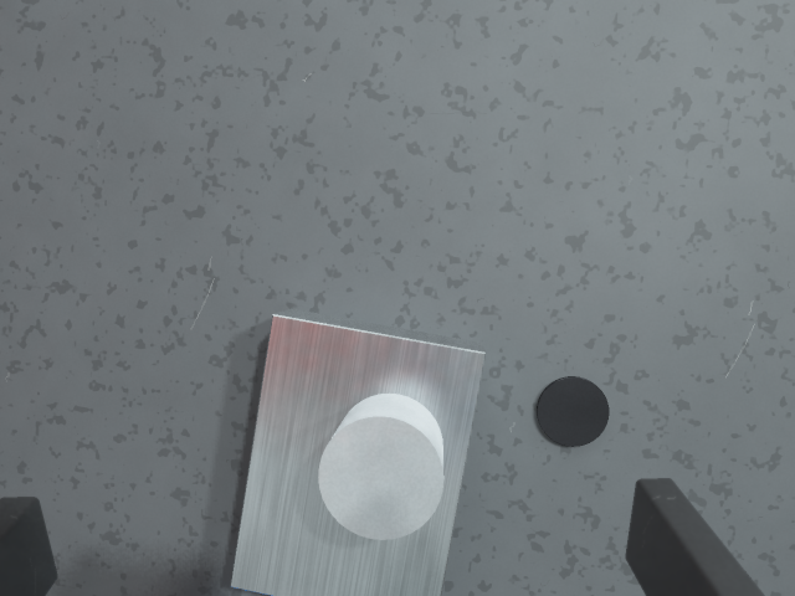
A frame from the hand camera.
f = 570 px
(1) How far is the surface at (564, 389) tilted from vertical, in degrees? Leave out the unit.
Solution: 90
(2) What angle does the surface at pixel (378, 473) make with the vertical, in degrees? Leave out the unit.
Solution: 90
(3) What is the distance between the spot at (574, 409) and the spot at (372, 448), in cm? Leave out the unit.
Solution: 8
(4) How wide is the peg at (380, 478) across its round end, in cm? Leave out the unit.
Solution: 3
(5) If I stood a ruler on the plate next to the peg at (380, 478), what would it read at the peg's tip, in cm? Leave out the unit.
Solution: 3
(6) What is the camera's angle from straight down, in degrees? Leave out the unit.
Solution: 5
